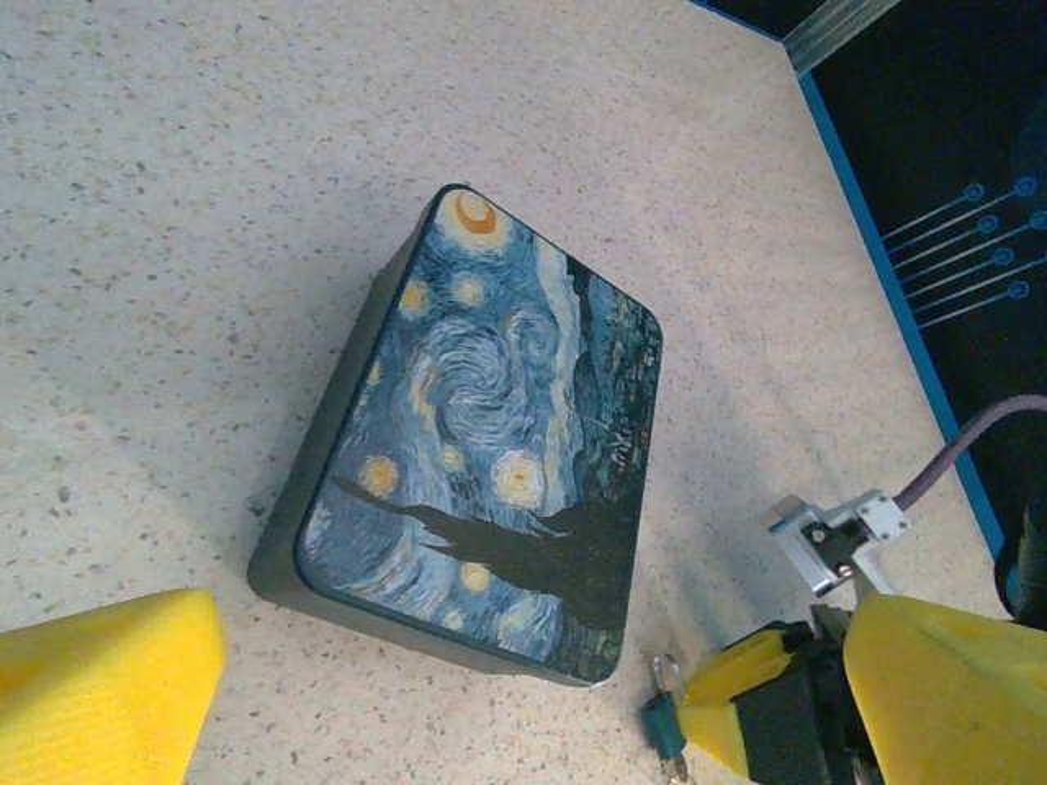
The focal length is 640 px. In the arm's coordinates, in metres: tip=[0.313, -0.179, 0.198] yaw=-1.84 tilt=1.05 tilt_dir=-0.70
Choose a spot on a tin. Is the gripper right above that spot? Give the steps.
Tin: pixel (483, 450)
Going straight down, the gripper lands at: (242, 658)
Offset right in the picture: about 0.054 m
Offset up in the picture: about 0.070 m
Picture right, in the arm's axes = (cos(yaw), sin(yaw)) = (cos(-1.84), sin(-1.84)) = (-0.266, -0.964)
Picture up, in the arm's axes = (-sin(yaw), cos(yaw)) = (0.964, -0.266)
Move = offset right * picture right + offset up * picture up = 0.054 * (-0.266, -0.964) + 0.070 * (0.964, -0.266) = (0.053, -0.071) m
New position = tip + move = (0.313, -0.179) + (0.053, -0.071) = (0.366, -0.250) m
Length of the move = sqrt(0.053^2 + (-0.071)^2) = 0.089 m
Lined up (within 0.02 m)? 0.089 >= 0.02, so no
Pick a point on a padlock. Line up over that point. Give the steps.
Padlock: pixel (663, 723)
Going straight down, the gripper lands at: (242, 658)
Offset right in the picture: about 0.203 m
Offset up in the picture: about -0.025 m
Picture right, in the arm's axes = (cos(yaw), sin(yaw)) = (cos(-1.84), sin(-1.84)) = (-0.266, -0.964)
Picture up, in the arm's axes = (-sin(yaw), cos(yaw)) = (0.964, -0.266)
Move = offset right * picture right + offset up * picture up = 0.203 * (-0.266, -0.964) + (-0.025) * (0.964, -0.266) = (-0.078, -0.189) m
New position = tip + move = (0.313, -0.179) + (-0.078, -0.189) = (0.235, -0.368) m
Length of the move = sqrt((-0.078)^2 + (-0.189)^2) = 0.204 m
Lined up before moving (within 0.02 m)? 0.204 >= 0.02, so no
